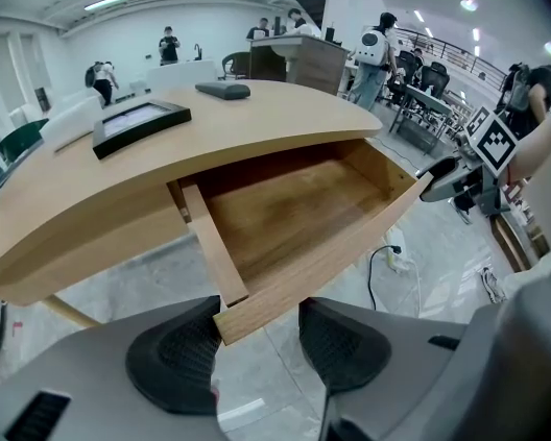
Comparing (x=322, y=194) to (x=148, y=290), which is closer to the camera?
(x=322, y=194)

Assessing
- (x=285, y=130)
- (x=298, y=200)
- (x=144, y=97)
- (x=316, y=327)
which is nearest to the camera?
(x=316, y=327)

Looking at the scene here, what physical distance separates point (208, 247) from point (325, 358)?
0.305 feet

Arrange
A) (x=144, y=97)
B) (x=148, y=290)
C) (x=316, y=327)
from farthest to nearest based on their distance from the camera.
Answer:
(x=148, y=290)
(x=144, y=97)
(x=316, y=327)

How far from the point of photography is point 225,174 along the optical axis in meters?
0.187

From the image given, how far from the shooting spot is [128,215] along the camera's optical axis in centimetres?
12.5

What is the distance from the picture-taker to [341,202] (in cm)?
19.1

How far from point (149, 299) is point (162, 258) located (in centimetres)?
15.1

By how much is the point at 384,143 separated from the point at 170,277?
219.5 cm

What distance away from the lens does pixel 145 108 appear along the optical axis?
156mm

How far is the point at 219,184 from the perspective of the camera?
0.176m

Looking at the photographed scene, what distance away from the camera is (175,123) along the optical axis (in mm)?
137

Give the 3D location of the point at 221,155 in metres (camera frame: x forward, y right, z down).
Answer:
(0.118, -0.044, -0.054)

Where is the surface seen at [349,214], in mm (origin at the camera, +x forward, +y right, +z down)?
(182, 89, -7)

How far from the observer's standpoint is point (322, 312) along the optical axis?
0.069 metres

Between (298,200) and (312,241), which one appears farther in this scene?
(298,200)

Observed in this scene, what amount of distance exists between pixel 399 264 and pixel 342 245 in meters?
0.674

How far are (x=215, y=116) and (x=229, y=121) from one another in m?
0.027

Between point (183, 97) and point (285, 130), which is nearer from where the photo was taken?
point (285, 130)

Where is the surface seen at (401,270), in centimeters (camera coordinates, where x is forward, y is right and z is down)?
(55.8, 53.4, 21.0)

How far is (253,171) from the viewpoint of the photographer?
198mm

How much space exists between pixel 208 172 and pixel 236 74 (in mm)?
2462

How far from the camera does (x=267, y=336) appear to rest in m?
0.392
